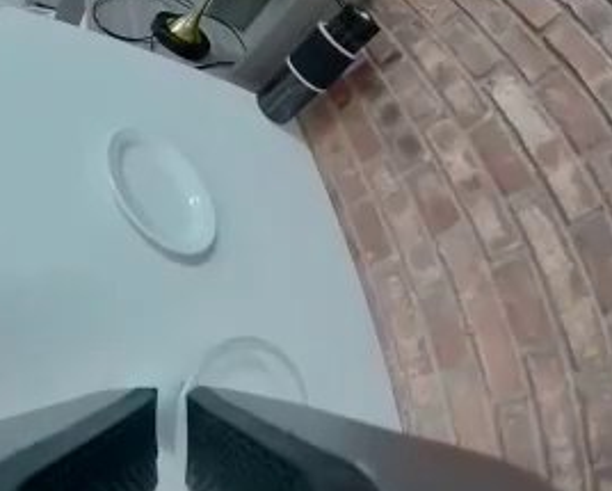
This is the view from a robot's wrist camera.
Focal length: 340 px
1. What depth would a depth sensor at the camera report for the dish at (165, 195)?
367 mm.
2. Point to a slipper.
There isn't a slipper in this view.
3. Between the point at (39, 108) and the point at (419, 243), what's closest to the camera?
The nearer one is the point at (39, 108).
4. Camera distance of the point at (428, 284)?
Somewhere near 547 mm.
